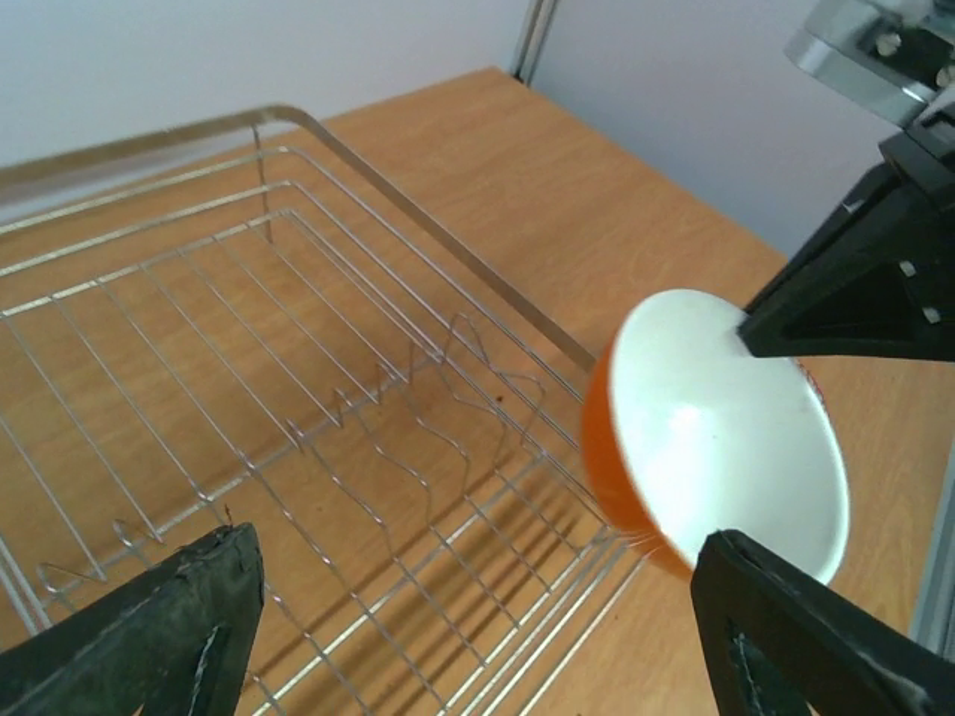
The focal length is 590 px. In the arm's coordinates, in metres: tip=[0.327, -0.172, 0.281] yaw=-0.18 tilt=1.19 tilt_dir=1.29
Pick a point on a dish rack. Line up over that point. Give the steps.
Dish rack: pixel (246, 336)
Where the gripper would land: below the picture
Gap right in the picture ≈ -0.120 m
Gap up in the picture ≈ 0.263 m
Picture right, in the arm's axes = (cos(yaw), sin(yaw)) = (cos(-0.18), sin(-0.18)) = (0.984, -0.179)
Picture up, in the arm's axes = (-sin(yaw), cos(yaw)) = (0.179, 0.984)
Move = gap right × picture right + gap up × picture up = -0.120 × (0.984, -0.179) + 0.263 × (0.179, 0.984) = (-0.071, 0.280) m
Goal = tip + move = (0.327, -0.172) + (-0.071, 0.280) = (0.256, 0.108) m
Length of the move = √((-0.071)² + 0.280²) = 0.289 m
Lined up already (within 0.02 m)? 0.289 ≥ 0.02, so no
